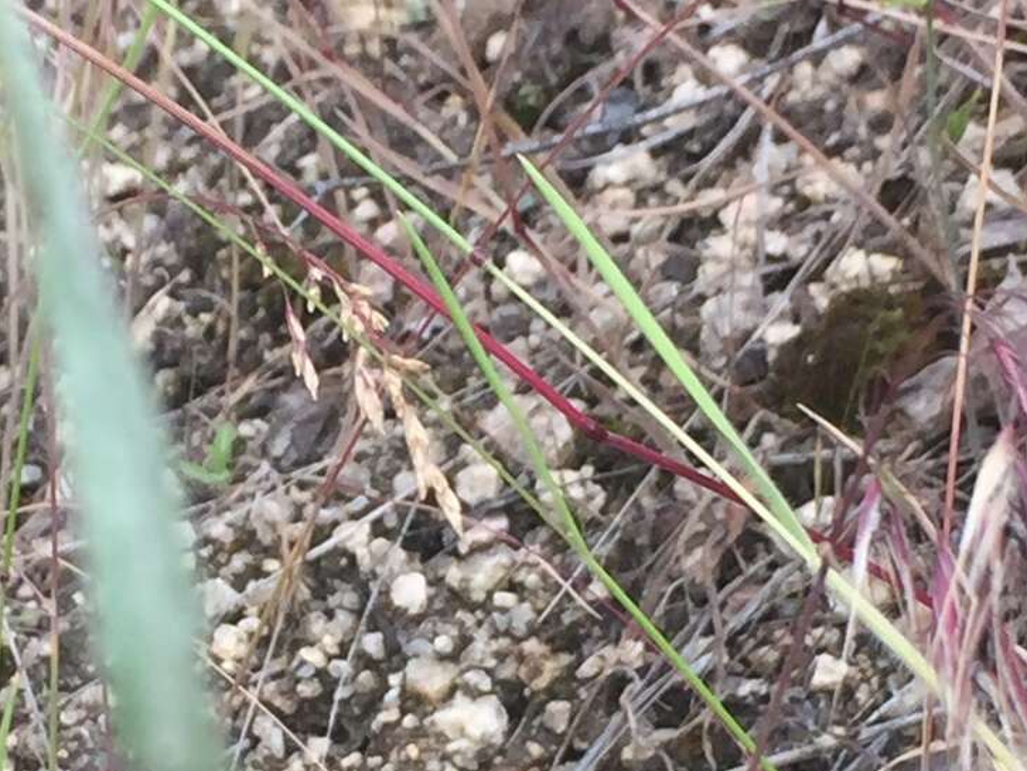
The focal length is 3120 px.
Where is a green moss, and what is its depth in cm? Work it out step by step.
Location: (857, 351)
Opposite edges: (775, 409), (932, 299)
Size in the image = √((932 - 775)² + (409 - 299)²) = 192 px
True size ≈ 4.1 cm
Distance from the camera = focal length × true size / size in the image = 3120 × 4.1 / 192 = 66.6 cm
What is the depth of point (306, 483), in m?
0.71
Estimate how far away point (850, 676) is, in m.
0.63
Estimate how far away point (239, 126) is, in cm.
76.8
